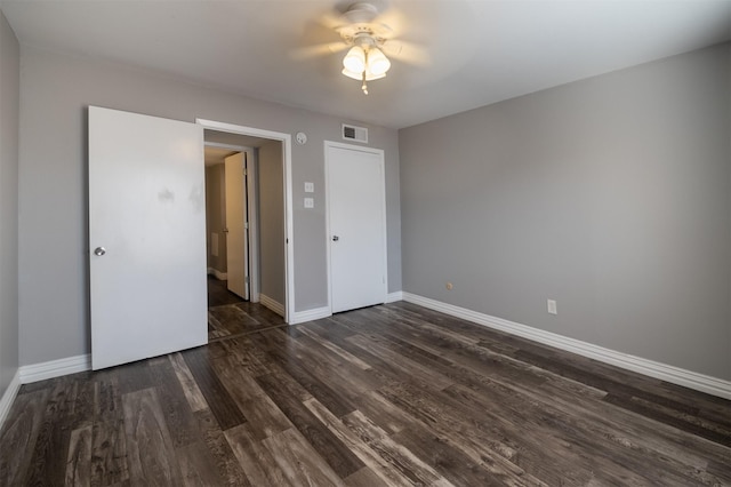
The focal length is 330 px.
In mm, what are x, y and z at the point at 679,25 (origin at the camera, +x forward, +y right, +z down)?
(2043, 1930, -1339)

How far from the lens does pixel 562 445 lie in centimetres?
176

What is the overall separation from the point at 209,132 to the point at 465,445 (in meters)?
3.81

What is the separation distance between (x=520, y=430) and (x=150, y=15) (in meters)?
3.25

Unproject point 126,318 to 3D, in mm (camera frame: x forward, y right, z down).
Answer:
(2670, -1925, 602)

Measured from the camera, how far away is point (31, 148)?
237cm

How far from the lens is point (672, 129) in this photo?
240cm

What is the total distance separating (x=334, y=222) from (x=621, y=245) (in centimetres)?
281

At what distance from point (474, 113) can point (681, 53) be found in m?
1.66

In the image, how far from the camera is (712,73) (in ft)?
7.34

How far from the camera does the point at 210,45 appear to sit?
2320 millimetres

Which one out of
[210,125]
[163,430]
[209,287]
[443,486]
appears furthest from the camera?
[209,287]

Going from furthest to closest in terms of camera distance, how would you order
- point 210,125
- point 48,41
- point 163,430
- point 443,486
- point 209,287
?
point 209,287
point 210,125
point 48,41
point 163,430
point 443,486

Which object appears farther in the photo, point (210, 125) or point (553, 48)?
point (210, 125)

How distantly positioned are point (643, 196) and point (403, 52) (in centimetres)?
212

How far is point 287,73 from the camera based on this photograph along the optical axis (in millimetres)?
2777

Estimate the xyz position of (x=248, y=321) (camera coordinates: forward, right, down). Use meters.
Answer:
(3.85, -1.36, 0.91)

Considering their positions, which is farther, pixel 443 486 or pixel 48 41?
pixel 48 41

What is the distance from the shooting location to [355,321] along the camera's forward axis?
3803 millimetres

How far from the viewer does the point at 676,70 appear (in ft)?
7.78

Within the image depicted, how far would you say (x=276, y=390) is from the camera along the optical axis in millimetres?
2314

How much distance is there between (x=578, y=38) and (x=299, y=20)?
1827 mm

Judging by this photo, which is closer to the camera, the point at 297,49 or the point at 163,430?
the point at 163,430
